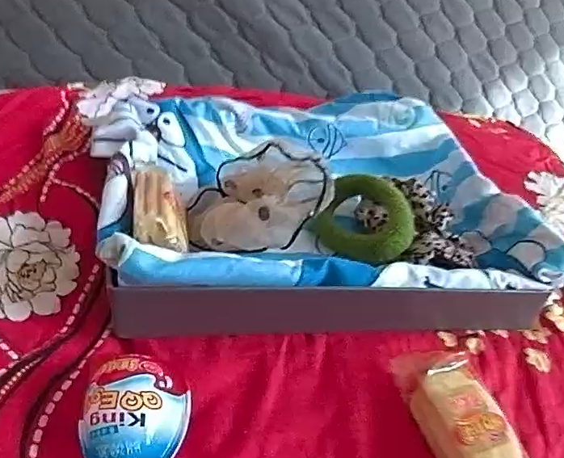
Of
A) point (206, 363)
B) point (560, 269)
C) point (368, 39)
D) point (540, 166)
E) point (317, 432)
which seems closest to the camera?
point (317, 432)

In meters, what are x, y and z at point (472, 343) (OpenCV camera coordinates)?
(0.129, 0.068, 0.311)

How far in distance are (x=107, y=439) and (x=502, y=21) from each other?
81.7 centimetres

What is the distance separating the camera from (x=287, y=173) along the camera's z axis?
0.33m

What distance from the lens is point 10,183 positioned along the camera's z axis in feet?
1.17

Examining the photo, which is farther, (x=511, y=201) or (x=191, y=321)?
(x=511, y=201)

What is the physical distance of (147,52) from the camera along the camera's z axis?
608mm

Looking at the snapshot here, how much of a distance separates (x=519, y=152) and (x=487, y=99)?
0.22 metres

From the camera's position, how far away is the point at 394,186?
355 mm

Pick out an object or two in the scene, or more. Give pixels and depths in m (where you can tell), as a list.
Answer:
- yellow wrapped snack cake [469,426]: 0.227 m
- green ring [365,219]
- grey tray [325,311]: 0.285 m

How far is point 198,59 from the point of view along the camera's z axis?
0.63 metres

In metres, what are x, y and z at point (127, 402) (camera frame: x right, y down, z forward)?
(-0.064, 0.072, 0.192)

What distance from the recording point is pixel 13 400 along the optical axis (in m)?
0.21

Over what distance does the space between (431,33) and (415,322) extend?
21.55 inches

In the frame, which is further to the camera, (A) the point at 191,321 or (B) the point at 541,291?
(B) the point at 541,291

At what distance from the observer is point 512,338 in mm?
326

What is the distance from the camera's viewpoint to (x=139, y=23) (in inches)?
23.19
